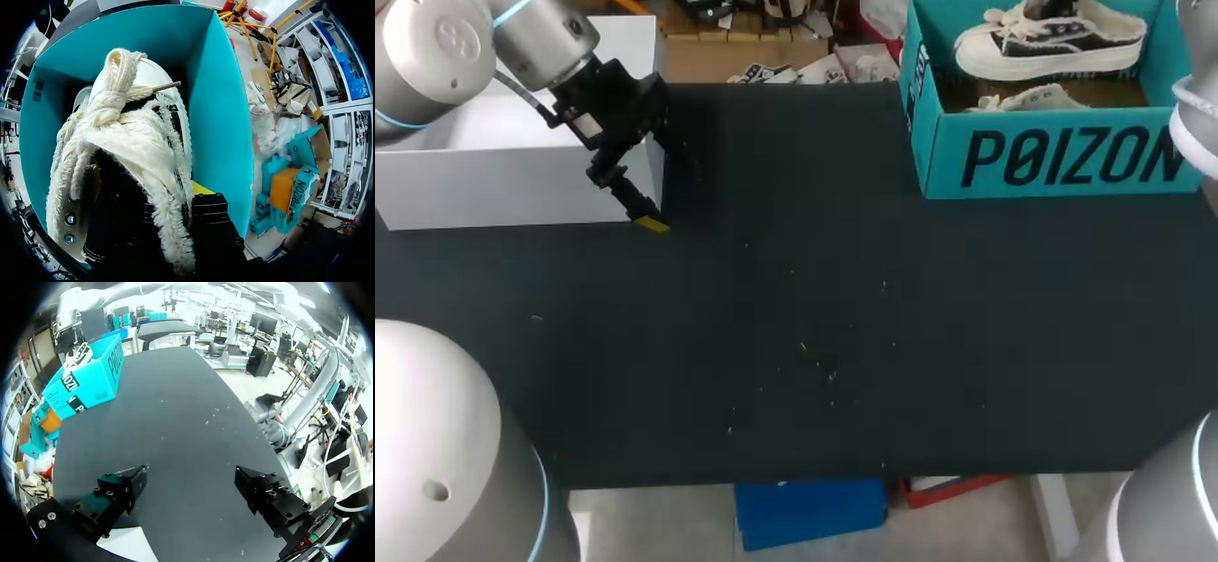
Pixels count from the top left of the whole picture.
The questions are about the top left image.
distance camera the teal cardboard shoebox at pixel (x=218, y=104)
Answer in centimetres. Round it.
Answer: 13
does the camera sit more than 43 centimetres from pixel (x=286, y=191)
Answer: yes
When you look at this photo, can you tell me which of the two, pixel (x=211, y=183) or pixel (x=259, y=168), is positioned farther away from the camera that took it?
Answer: pixel (x=259, y=168)
